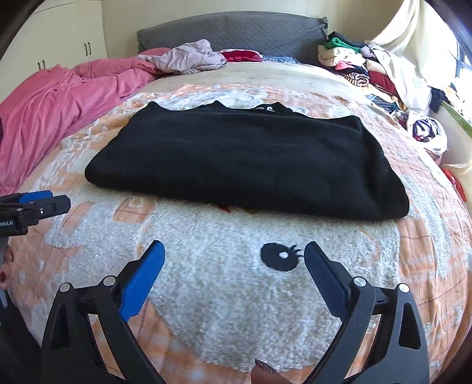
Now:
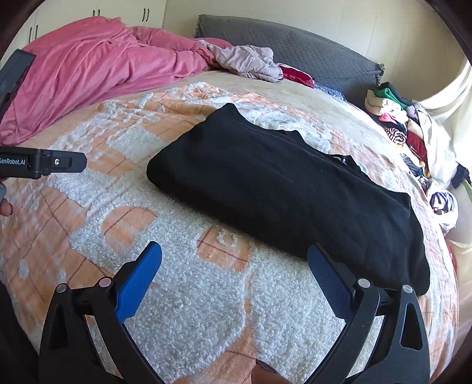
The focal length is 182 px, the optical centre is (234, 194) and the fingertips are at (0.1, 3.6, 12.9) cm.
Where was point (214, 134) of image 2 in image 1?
[131, 131]
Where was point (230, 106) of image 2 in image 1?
[151, 103]
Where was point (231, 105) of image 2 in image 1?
[152, 103]
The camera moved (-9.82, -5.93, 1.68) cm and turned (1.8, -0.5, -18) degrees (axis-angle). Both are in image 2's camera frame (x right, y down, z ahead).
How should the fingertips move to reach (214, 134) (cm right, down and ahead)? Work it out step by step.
Match in image 1: (131, 131)
Lens distortion: too large to triangulate
Depth by eye ≈ 22.9 cm
Right of the camera ≈ -2.6 cm
Down from the camera ≈ -7.8 cm
Offset = (right, down, depth) − fingertips = (-2.6, -7.8, 22.9) − (0.1, 3.6, 12.9) = (-2.7, -11.4, 10.0) cm
If I closed now, would that point be between the fingertips? no
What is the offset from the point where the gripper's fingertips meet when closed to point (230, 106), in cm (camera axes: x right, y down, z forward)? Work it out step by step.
Match in image 1: (151, 103)
Lens distortion: too large to triangulate
Depth by eye ≈ 30.0 cm
Right of the camera ≈ -0.7 cm
Down from the camera ≈ -15.8 cm
Offset = (right, down, depth) − fingertips = (-0.7, -15.8, 30.0) − (0.1, 3.6, 12.9) = (-0.8, -19.4, 17.1) cm
If I closed now, would that point be between the fingertips? no
